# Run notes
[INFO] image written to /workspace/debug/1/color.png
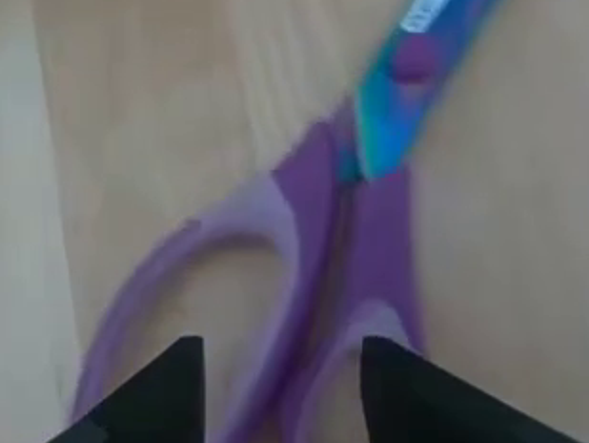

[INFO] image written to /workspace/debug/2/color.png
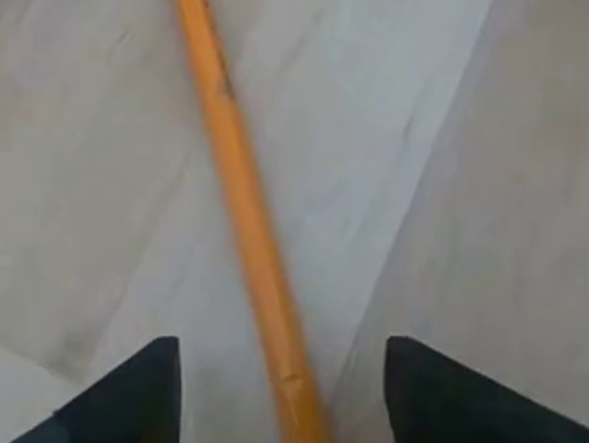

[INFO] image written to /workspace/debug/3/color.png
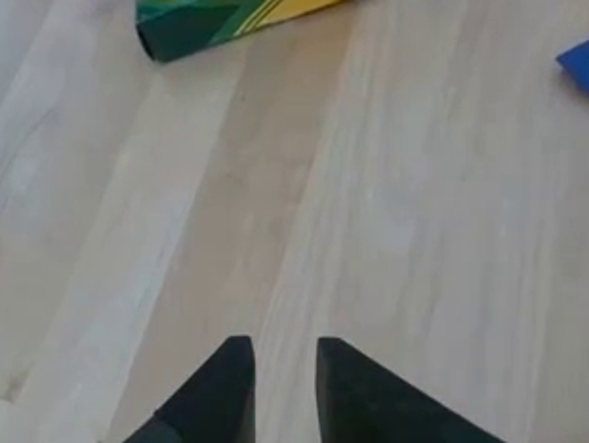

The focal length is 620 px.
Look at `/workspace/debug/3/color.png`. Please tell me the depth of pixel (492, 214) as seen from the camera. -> About 8.8 in.
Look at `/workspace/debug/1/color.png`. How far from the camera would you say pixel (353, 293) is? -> About 4.9 in.
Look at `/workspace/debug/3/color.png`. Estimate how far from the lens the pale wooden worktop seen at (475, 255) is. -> About 8.6 in.
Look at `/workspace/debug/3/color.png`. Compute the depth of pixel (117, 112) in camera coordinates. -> About 11.8 in.
